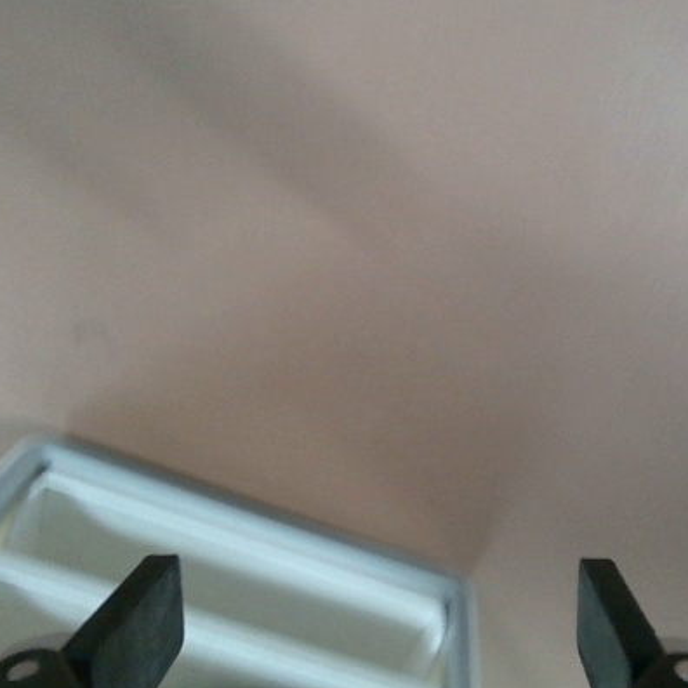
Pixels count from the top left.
Is 0.18 meters more than the distance from the fingertips to the drawers at column 207, row 562? Answer yes or no.
no
